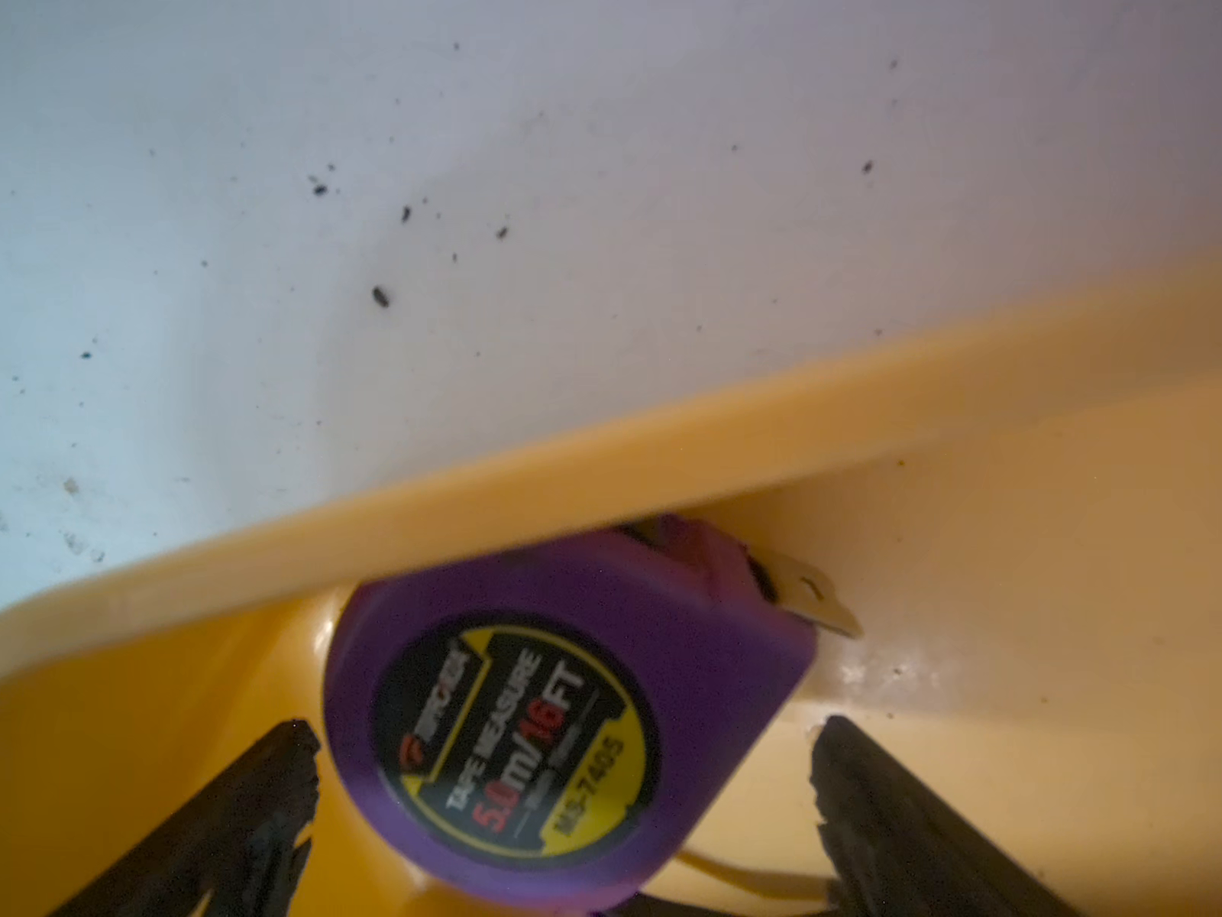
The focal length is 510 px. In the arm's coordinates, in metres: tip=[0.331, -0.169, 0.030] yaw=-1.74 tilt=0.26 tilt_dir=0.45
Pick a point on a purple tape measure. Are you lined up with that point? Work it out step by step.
Purple tape measure: pixel (555, 689)
Going straight down, the gripper lands at: (565, 743)
Gap right in the image ≈ 0.001 m
Gap up in the image ≈ 0.022 m
Image right, in the arm's axes = (cos(yaw), sin(yaw)) = (cos(-1.74), sin(-1.74)) = (-0.168, -0.986)
Image up, in the arm's axes = (-sin(yaw), cos(yaw)) = (0.986, -0.168)
Move = gap right × image right + gap up × image up = 0.001 × (-0.168, -0.986) + 0.022 × (0.986, -0.168) = (0.022, -0.005) m
Goal = tip + move = (0.331, -0.169) + (0.022, -0.005) = (0.353, -0.174) m
Length of the move = √(0.022² + (-0.005)²) = 0.023 m
Lined up (within 0.02 m)? 0.023 ≥ 0.02, so no
